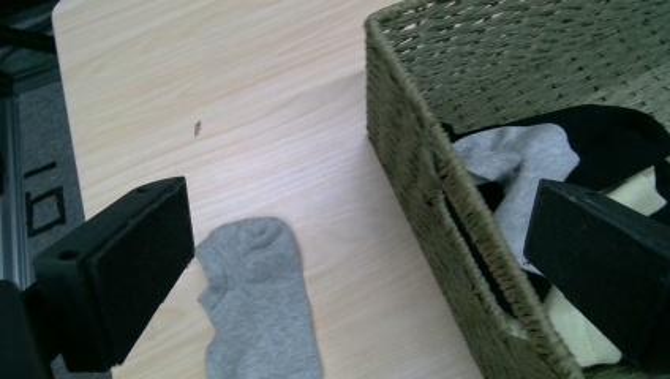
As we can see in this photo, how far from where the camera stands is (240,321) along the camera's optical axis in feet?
0.808

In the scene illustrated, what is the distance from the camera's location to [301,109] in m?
0.298

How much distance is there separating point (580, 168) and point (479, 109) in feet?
0.282

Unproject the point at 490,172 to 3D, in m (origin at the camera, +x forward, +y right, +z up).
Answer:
(0.212, 0.096, 0.010)

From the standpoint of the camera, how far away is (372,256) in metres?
0.254

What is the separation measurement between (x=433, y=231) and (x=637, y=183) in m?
0.138

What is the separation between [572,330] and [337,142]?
0.205 m

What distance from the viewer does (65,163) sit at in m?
1.026

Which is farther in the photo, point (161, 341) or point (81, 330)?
point (161, 341)

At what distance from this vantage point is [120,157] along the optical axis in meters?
0.297

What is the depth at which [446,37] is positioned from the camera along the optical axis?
0.698 ft

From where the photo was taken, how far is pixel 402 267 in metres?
0.250

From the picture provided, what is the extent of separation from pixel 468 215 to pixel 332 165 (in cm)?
14.7

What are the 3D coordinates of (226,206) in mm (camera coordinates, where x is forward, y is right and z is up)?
(275, -87, -13)

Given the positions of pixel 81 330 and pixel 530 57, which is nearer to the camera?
pixel 81 330

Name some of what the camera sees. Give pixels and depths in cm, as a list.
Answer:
- grey sock (258, 303): 24.8 cm

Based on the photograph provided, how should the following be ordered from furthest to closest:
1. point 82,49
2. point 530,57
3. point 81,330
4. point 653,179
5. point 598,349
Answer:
point 82,49 > point 530,57 > point 653,179 > point 598,349 > point 81,330

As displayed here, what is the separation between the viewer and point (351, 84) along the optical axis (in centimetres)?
30.2
